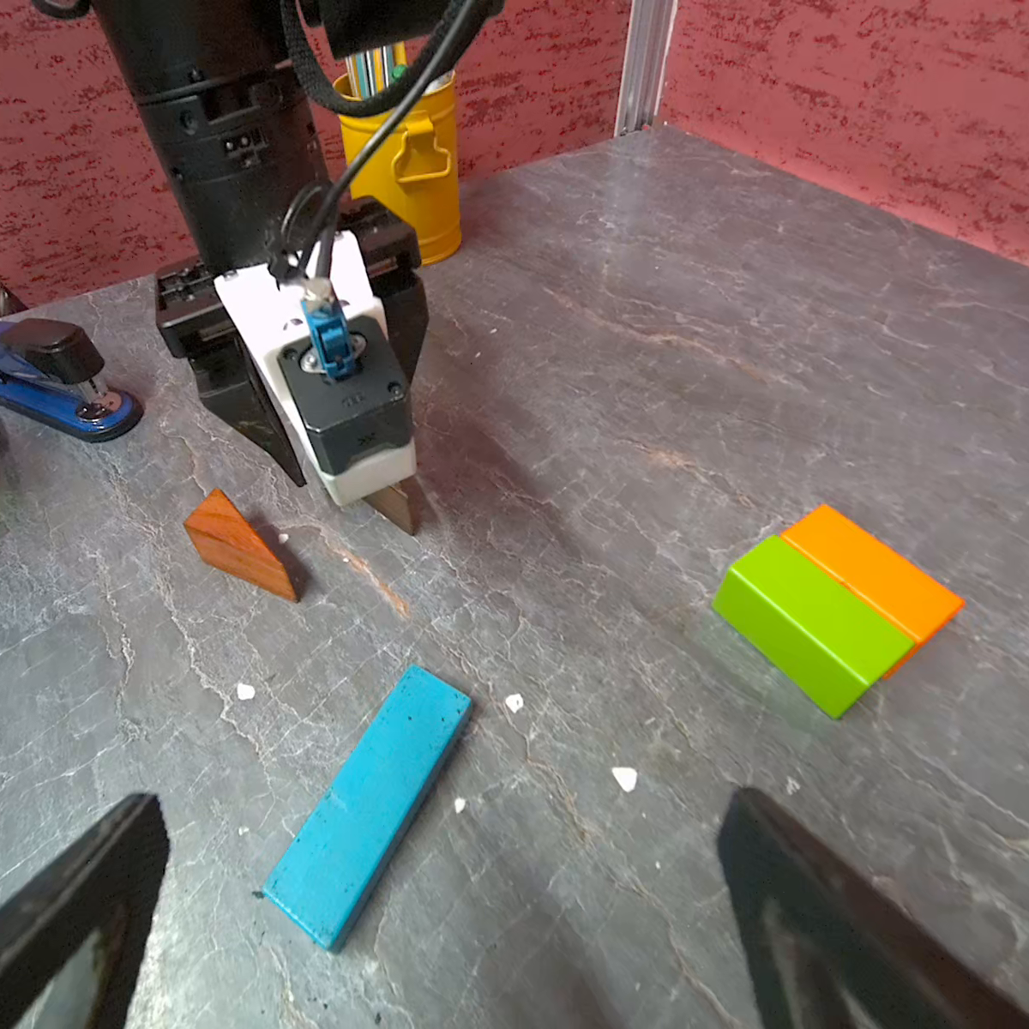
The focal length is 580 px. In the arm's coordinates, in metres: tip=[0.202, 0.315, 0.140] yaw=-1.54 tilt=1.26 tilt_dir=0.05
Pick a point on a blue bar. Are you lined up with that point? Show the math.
Blue bar: at (332, 866)
Spot straight below the gripper: (468, 979)
Offset right in the picture ≈ -0.043 m
Offset up in the picture ≈ 0.026 m
Picture right, in the arm's axes = (cos(yaw), sin(yaw)) = (cos(-1.54), sin(-1.54)) = (0.031, -1.000)
Picture up, in the arm's axes = (-sin(yaw), cos(yaw)) = (1.000, 0.031)
Move = offset right × picture right + offset up × picture up = -0.043 × (0.031, -1.000) + 0.026 × (1.000, 0.031) = (0.025, 0.044) m
Target = tip + move = (0.202, 0.315) + (0.025, 0.044) = (0.227, 0.359) m
Distance to move = √(0.025² + 0.044²) = 0.051 m
Lined up (within 0.02 m)? 0.051 ≥ 0.02, so no
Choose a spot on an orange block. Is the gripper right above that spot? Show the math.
Orange block: at (881, 576)
Spot straight below the gripper: (468, 979)
Offset right in the picture ≈ 0.172 m
Offset up in the picture ≈ 0.115 m
Picture right, in the arm's axes = (cos(yaw), sin(yaw)) = (cos(-1.54), sin(-1.54)) = (0.031, -1.000)
Picture up, in the arm's axes = (-sin(yaw), cos(yaw)) = (1.000, 0.031)
Move = offset right × picture right + offset up × picture up = 0.172 × (0.031, -1.000) + 0.115 × (1.000, 0.031) = (0.120, -0.168) m
Target = tip + move = (0.202, 0.315) + (0.120, -0.168) = (0.322, 0.147) m
Distance to move = √(0.120² + (-0.168)²) = 0.206 m
Lined up (within 0.02 m)? 0.206 ≥ 0.02, so no
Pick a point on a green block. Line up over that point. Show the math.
Green block: at (829, 640)
Spot straight below the gripper: (468, 979)
Offset right in the picture ≈ 0.140 m
Offset up in the picture ≈ 0.090 m
Picture right, in the arm's axes = (cos(yaw), sin(yaw)) = (cos(-1.54), sin(-1.54)) = (0.031, -1.000)
Picture up, in the arm's axes = (-sin(yaw), cos(yaw)) = (1.000, 0.031)
Move = offset right × picture right + offset up × picture up = 0.140 × (0.031, -1.000) + 0.090 × (1.000, 0.031) = (0.094, -0.137) m
Target = tip + move = (0.202, 0.315) + (0.094, -0.137) = (0.296, 0.178) m
Distance to move = √(0.094² + (-0.137)²) = 0.166 m
Lined up before moving (within 0.02 m)? 0.166 ≥ 0.02, so no
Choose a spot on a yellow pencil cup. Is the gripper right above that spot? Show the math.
Yellow pencil cup: at (412, 173)
Spot straight below the gripper: (468, 979)
Offset right in the picture ≈ -0.022 m
Offset up in the picture ≈ 0.440 m
Picture right, in the arm's axes = (cos(yaw), sin(yaw)) = (cos(-1.54), sin(-1.54)) = (0.031, -1.000)
Picture up, in the arm's axes = (-sin(yaw), cos(yaw)) = (1.000, 0.031)
Move = offset right × picture right + offset up × picture up = -0.022 × (0.031, -1.000) + 0.440 × (1.000, 0.031) = (0.439, 0.036) m
Target = tip + move = (0.202, 0.315) + (0.439, 0.036) = (0.641, 0.351) m
Distance to move = √(0.439² + 0.036²) = 0.440 m
Lined up (within 0.02 m)? 0.440 ≥ 0.02, so no
